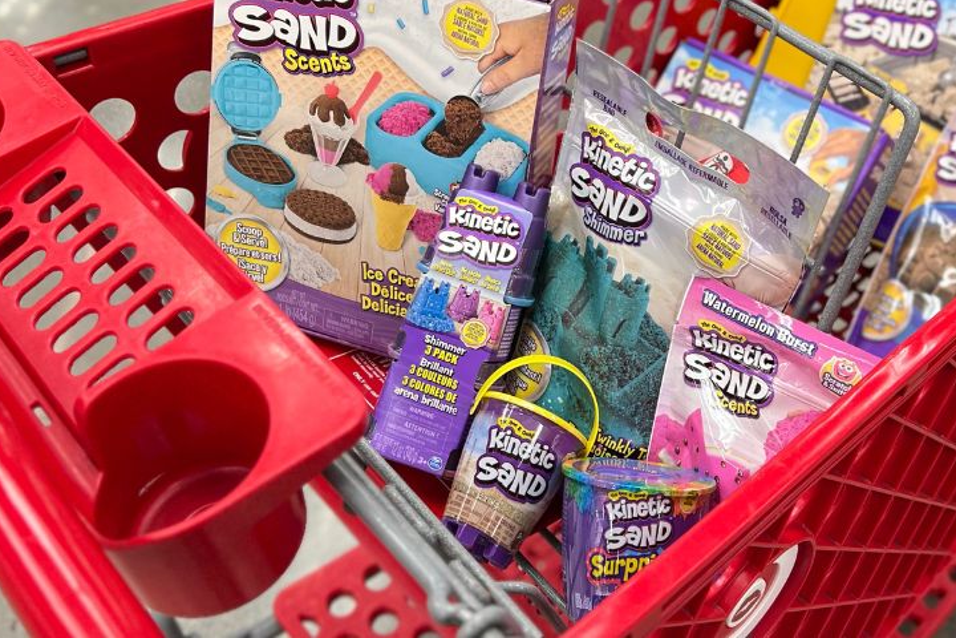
Any idea how far the cart cup holder at pixel column 104, row 326 is from the pink sand package at pixel column 744, row 383?
(A) 22.0 centimeters
(B) 38.3 centimeters
Answer: B
Depth of the pink sand package at pixel column 744, row 383 from the viewer?
(A) 95.4 centimeters
(B) 185.7 centimeters
Answer: A
The purple packaging at pixel column 367, row 104 or the cart cup holder at pixel column 104, row 326: which one is farther away from the camera?
(A) the purple packaging
(B) the cart cup holder
Answer: A
What's the range from the camera to the teal kinetic sand bag at pixel column 651, row 239?
(A) 9.7 centimeters
(B) 45.8 centimeters
(C) 21.0 centimeters
(D) 99.8 centimeters
Answer: D
Can you see whether pixel column 607, row 488 or pixel column 303, row 17 is farther from the camera?
(A) pixel column 303, row 17
(B) pixel column 607, row 488
Answer: A
How far apart are the teal kinetic sand bag at pixel column 651, row 239 and pixel column 583, row 319 in real space, point to point?
(A) 35.3 centimeters
(B) 7.3 centimeters
(C) 16.1 centimeters
(D) 3.3 centimeters
Answer: B
Where along the depth axis is pixel column 583, row 319, counting from the camera?
(A) 40.6 centimeters
(B) 64.6 centimeters
(C) 102.7 centimeters
Answer: C
